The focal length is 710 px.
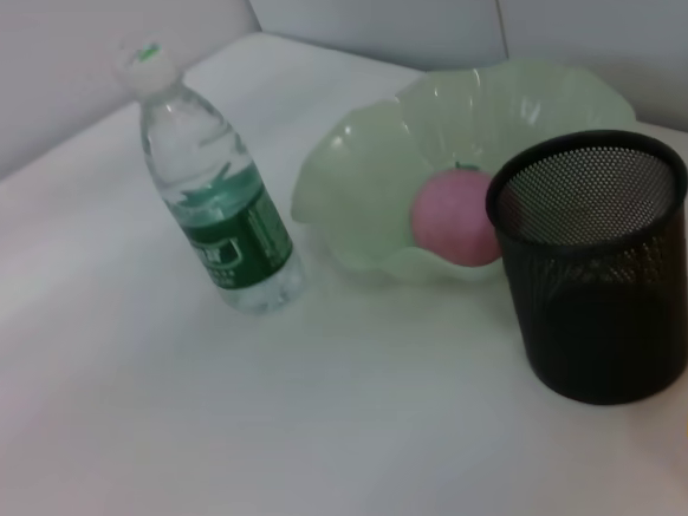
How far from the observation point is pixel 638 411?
1.101 feet

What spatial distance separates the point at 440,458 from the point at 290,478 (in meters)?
0.079

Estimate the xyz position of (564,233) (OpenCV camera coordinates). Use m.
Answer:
(0.113, -0.013, 0.366)

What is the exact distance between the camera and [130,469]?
413mm

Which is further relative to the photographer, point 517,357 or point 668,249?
point 517,357

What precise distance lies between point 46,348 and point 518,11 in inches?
17.22

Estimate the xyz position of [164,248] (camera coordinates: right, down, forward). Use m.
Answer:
(-0.144, -0.008, 0.582)

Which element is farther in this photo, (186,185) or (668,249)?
(186,185)

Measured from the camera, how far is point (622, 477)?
1.030 ft

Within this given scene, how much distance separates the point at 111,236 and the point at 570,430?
431 millimetres

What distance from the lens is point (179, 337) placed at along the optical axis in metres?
0.490

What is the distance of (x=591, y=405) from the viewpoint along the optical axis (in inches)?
13.62

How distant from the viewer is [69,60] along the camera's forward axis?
0.808 meters

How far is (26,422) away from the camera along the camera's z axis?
47.4 centimetres

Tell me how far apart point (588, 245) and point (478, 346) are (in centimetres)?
13.0

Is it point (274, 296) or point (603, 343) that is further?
point (274, 296)

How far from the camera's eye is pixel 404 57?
0.708 metres
